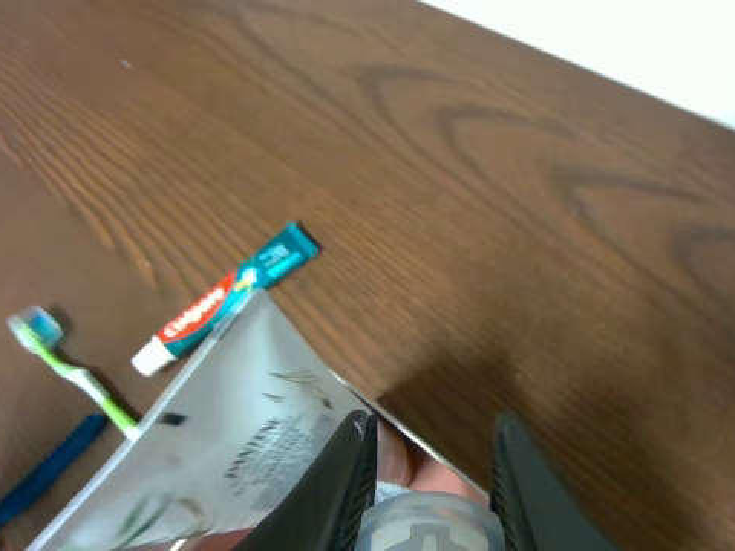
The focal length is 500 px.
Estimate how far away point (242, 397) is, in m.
0.137
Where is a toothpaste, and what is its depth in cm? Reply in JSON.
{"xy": [291, 250], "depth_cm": 36.5}
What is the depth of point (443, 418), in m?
0.311
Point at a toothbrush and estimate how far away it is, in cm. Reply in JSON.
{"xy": [32, 326], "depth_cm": 37.0}
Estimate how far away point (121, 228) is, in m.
0.411
